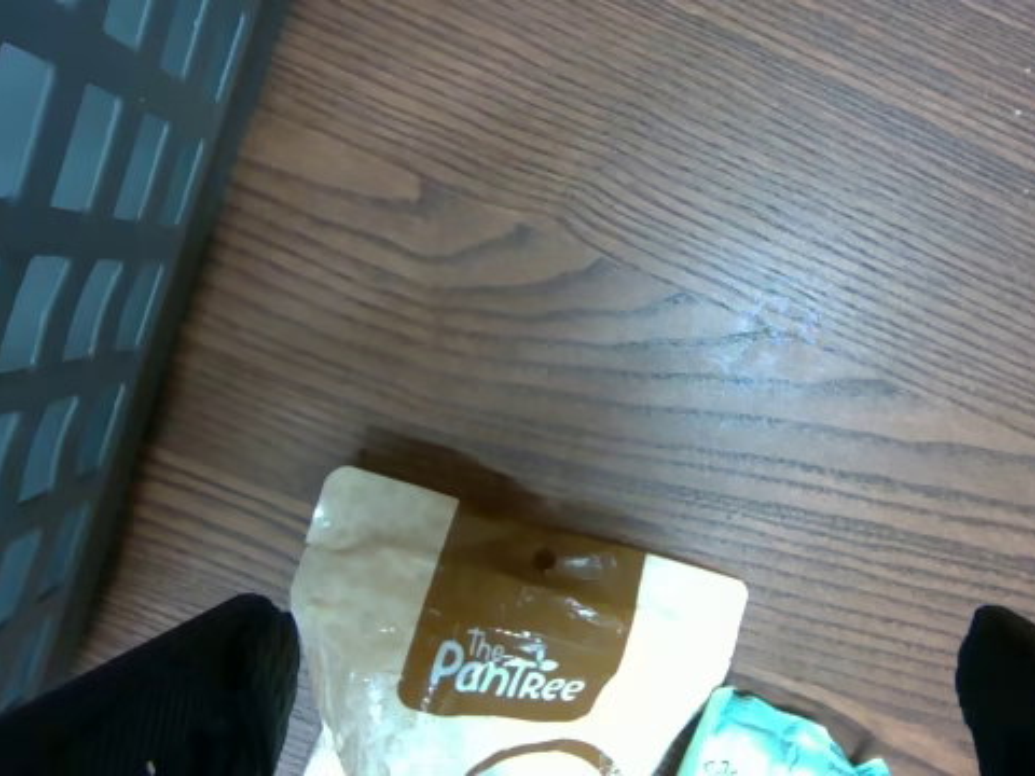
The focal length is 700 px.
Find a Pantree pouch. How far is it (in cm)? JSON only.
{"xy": [518, 645], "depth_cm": 22.8}
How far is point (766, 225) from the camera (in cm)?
25.2
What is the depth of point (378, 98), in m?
0.239
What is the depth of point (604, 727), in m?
0.247
